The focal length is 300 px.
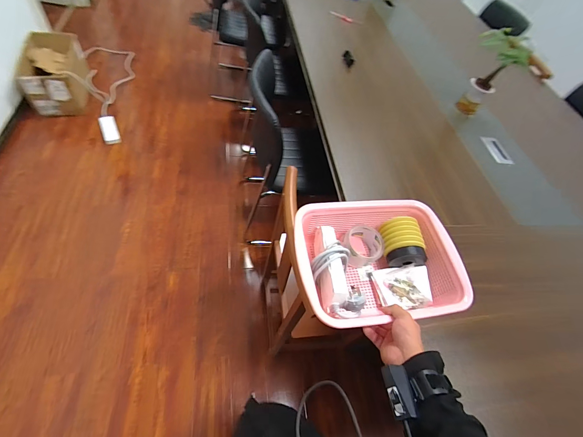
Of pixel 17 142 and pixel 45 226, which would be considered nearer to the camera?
pixel 45 226

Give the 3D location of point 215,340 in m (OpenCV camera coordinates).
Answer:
(-0.316, 0.504, 1.233)

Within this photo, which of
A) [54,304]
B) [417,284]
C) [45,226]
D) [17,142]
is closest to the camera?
[417,284]

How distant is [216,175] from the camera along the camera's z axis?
1.720m

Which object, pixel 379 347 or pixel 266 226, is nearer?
pixel 379 347

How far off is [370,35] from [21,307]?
2184 mm

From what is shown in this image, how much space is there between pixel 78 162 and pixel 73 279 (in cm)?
67.8

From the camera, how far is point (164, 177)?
1630 millimetres

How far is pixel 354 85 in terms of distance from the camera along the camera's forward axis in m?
1.342

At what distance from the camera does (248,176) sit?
1.699m

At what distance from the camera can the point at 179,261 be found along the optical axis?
4.531 ft

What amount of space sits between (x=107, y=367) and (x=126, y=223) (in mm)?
636

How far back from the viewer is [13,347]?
1.079 m

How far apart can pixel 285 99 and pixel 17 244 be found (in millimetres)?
1705

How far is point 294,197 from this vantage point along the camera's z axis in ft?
2.764

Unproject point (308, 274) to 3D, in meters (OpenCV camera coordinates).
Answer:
(0.032, 0.106, 0.561)

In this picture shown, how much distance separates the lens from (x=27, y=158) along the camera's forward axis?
150.9cm

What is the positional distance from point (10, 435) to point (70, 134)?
1384mm

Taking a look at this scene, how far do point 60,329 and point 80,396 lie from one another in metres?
0.267

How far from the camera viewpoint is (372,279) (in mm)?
661

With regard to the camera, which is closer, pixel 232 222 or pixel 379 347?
pixel 379 347

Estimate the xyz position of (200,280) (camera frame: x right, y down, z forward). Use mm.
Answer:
(-414, 283, 1354)

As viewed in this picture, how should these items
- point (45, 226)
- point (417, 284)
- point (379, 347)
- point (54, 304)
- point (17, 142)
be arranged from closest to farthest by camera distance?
1. point (379, 347)
2. point (417, 284)
3. point (54, 304)
4. point (45, 226)
5. point (17, 142)
